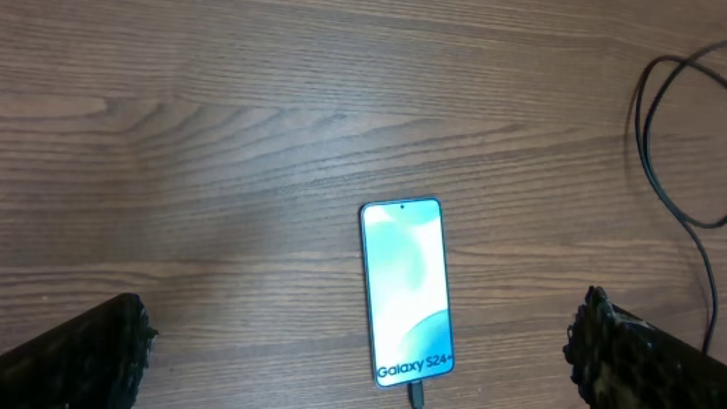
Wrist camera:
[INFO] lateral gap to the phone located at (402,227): right: 0.031 m
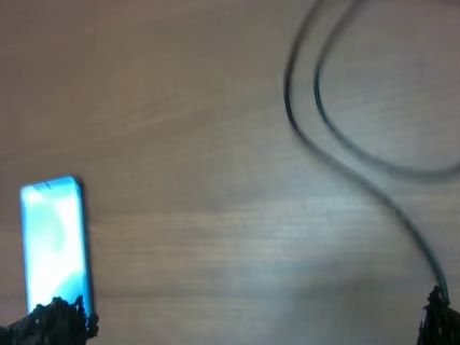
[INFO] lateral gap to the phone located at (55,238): left: 0.216 m
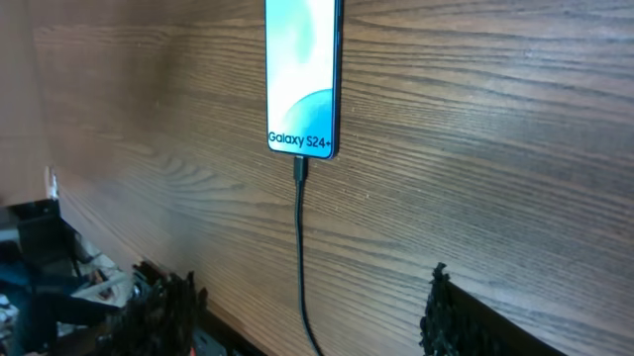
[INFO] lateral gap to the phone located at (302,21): left: 0.011 m
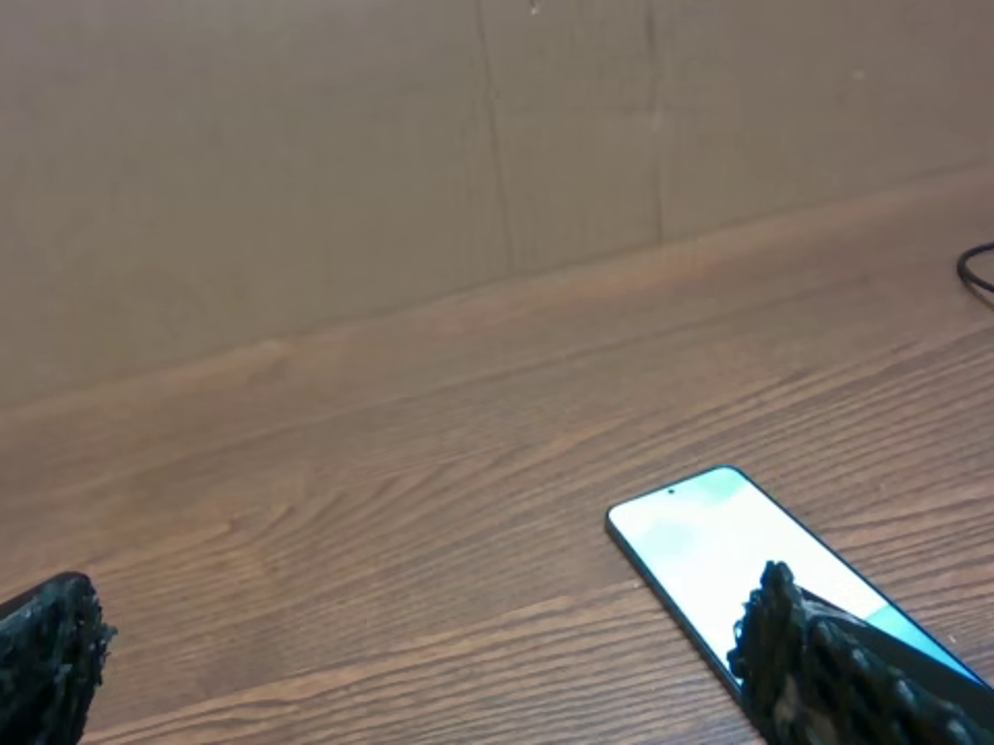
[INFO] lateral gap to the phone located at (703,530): right: 0.127 m
